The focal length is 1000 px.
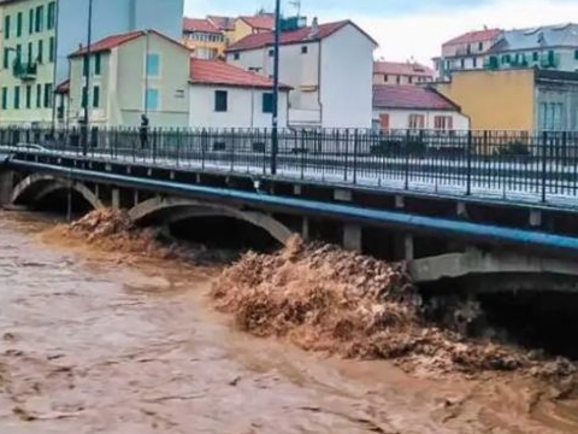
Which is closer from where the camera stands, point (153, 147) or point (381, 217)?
point (381, 217)

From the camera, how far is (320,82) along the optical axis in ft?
192

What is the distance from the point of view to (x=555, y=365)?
14.2 metres

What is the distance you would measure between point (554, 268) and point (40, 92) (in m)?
54.6

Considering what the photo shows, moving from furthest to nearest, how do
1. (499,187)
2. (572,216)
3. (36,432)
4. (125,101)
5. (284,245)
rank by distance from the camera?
1. (125,101)
2. (284,245)
3. (499,187)
4. (572,216)
5. (36,432)

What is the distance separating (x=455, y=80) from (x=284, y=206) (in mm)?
44455

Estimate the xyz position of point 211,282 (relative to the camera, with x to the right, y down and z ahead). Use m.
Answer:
(-1.73, 1.46, 22.41)

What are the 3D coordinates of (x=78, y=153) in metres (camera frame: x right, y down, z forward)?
(-7.66, -2.30, 36.62)

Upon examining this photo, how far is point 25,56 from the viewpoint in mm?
66260

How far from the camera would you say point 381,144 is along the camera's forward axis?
64.6 ft

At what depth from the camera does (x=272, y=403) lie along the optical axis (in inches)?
502

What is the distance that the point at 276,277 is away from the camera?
18.7m

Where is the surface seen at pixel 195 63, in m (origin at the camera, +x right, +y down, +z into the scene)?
(-5.40, -8.88, 58.12)

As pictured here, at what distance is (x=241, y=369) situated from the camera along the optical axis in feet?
48.4

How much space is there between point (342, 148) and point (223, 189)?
13.0 feet

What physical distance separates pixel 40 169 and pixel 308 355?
24.8 metres

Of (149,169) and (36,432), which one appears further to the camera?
(149,169)

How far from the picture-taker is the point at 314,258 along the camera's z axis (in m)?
18.8

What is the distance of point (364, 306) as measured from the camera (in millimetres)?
16199

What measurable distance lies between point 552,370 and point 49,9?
54596mm

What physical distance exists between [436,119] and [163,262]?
37.6 metres

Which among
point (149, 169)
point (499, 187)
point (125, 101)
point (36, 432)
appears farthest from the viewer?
point (125, 101)

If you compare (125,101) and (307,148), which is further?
(125,101)
